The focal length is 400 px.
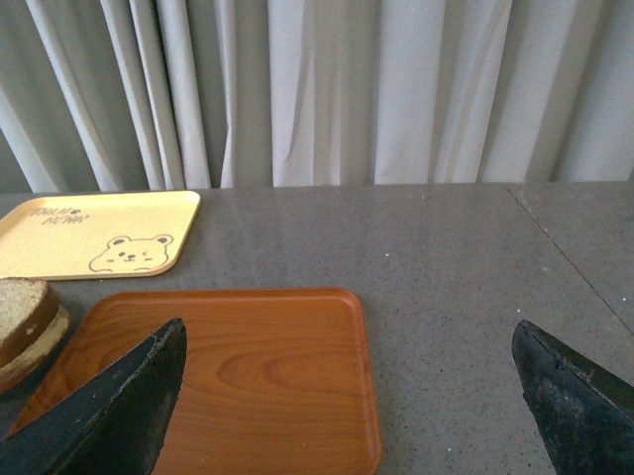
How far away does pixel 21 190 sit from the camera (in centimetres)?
72.8

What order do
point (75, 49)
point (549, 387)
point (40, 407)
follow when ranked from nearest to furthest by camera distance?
point (549, 387), point (40, 407), point (75, 49)

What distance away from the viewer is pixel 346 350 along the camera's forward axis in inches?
15.66

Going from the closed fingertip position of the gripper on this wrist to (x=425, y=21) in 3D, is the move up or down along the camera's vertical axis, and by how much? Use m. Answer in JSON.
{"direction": "up", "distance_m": 0.333}

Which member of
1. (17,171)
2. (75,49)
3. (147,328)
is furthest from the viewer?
(17,171)

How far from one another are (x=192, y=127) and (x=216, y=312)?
1.132 ft

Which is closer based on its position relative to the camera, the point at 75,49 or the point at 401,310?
the point at 401,310

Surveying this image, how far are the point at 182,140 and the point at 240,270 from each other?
0.936 ft

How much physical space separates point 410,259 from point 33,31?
0.653 m

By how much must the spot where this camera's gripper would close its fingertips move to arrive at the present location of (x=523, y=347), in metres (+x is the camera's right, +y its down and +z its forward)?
(0.042, 0.003, -0.006)

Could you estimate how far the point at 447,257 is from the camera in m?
0.532

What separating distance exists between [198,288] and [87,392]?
42.9 centimetres

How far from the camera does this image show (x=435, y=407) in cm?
34.7

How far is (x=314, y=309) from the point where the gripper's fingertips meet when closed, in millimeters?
353

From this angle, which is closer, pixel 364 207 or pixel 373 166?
pixel 364 207

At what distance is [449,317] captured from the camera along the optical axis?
1.442ft

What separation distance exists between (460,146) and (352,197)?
0.199 metres

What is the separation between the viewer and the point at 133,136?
678 millimetres

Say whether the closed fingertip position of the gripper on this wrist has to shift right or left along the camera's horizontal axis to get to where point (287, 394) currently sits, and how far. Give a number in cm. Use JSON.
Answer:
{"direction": "left", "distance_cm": 3.5}

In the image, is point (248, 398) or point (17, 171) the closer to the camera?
point (248, 398)

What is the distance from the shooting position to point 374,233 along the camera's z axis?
0.587m

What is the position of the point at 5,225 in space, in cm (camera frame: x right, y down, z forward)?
(-48.5, -2.7, 60.7)

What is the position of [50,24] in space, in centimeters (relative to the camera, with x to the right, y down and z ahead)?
(-38.6, -31.5, 56.5)

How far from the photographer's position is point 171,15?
0.552 metres

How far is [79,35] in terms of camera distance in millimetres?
593

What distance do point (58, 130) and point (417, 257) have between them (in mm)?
640

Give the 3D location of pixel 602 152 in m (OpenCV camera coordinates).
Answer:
(0.488, -0.153, 0.668)
